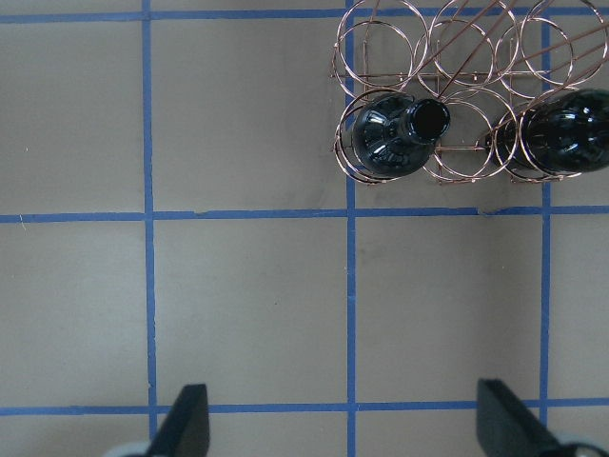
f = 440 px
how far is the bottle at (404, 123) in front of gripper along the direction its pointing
140 millimeters
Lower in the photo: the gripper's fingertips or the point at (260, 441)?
The point at (260, 441)
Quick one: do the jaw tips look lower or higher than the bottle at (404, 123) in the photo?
Lower
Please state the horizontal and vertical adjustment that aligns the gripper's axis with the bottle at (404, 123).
Right by 52 millimeters, then up by 111 millimeters
